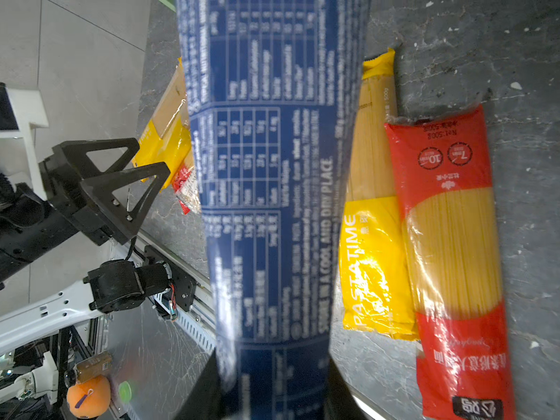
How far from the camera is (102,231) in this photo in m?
0.243

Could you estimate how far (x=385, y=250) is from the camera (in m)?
0.269

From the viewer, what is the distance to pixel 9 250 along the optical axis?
218 mm

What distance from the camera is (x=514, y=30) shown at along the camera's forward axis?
0.229 metres

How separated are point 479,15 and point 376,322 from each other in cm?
31.9

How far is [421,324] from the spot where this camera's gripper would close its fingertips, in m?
0.220

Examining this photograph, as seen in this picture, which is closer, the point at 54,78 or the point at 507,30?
the point at 507,30

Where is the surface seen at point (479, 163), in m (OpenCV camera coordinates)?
(0.188, -0.041, 0.227)

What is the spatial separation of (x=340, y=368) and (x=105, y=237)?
33.4 centimetres

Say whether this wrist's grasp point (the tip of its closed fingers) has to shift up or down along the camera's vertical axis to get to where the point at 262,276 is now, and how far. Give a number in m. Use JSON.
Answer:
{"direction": "up", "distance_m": 0.035}

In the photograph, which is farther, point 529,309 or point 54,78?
point 54,78

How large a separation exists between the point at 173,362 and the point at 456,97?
2.248 feet

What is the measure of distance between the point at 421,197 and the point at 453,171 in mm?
35

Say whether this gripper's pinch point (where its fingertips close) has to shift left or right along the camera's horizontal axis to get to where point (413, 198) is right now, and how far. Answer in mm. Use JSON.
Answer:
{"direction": "right", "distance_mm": 138}

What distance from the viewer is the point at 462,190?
0.228m

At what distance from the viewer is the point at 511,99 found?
231 mm

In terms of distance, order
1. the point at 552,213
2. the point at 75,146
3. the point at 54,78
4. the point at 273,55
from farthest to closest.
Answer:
the point at 54,78, the point at 75,146, the point at 552,213, the point at 273,55

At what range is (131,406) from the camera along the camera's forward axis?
0.660 m

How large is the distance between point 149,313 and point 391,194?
0.621 m

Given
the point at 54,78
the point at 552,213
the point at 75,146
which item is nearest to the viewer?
the point at 552,213

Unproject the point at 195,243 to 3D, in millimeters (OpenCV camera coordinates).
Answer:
(-178, 67, 492)

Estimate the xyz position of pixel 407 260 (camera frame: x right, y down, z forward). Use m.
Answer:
(0.136, 0.051, 0.256)

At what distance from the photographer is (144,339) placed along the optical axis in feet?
2.007

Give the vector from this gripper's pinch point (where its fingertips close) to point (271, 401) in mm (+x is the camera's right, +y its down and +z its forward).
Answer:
(2, -3, -32)

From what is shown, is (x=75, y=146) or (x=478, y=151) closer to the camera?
(x=478, y=151)

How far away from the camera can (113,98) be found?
24.54 inches

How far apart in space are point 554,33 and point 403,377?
13.95 inches
